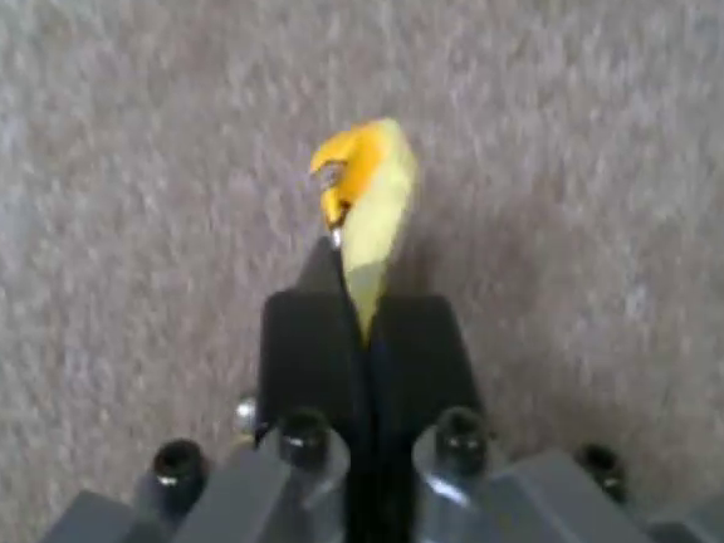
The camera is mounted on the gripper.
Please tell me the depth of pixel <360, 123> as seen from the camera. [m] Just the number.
0.152
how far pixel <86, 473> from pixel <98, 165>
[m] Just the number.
0.060
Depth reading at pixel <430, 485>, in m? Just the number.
0.090
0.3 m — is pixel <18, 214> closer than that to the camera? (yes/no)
Yes.
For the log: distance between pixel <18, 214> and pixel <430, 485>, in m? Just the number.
0.126
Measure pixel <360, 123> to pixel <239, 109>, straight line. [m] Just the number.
0.031
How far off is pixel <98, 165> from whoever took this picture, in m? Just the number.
0.156
